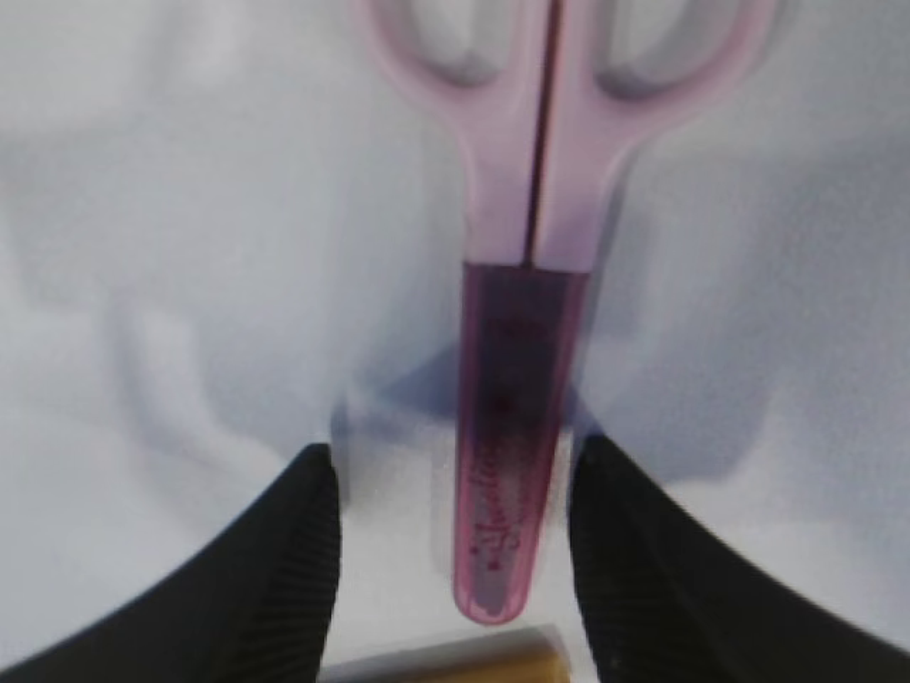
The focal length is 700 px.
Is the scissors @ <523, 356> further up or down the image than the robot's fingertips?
Up

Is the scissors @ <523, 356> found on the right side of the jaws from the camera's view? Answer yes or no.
Yes

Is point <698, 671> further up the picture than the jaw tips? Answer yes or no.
No

